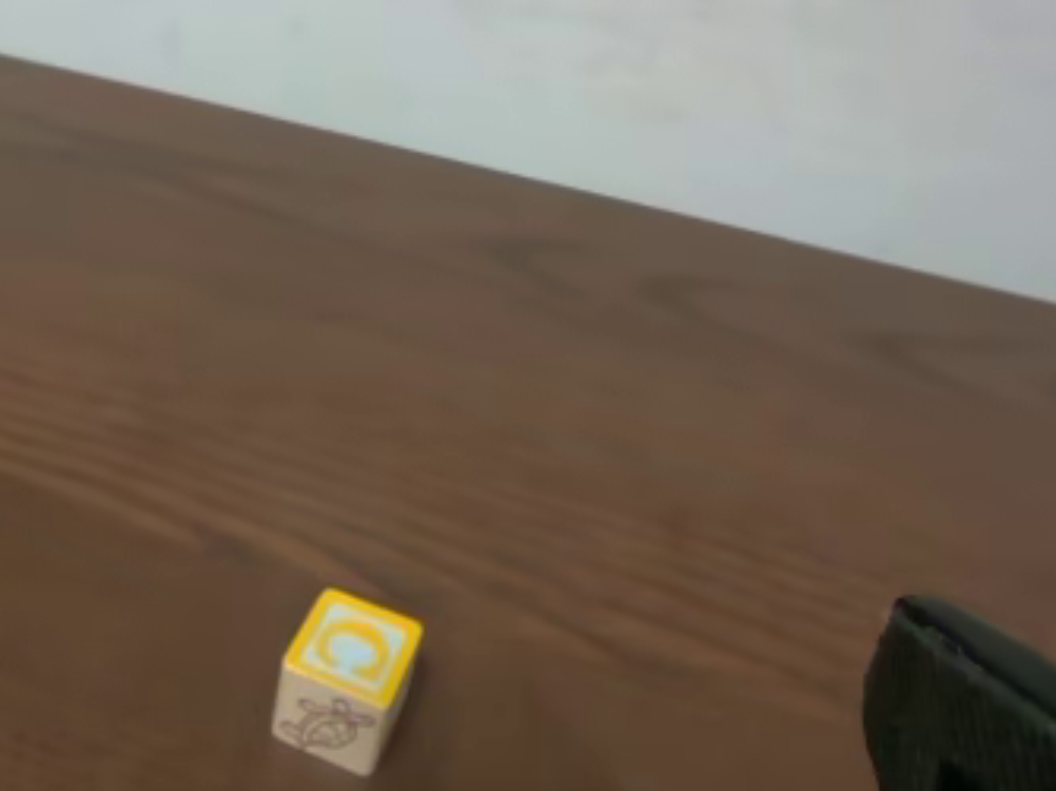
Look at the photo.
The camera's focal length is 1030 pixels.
required jaw opening for the block located at <343, 681> ... 3.1 centimetres
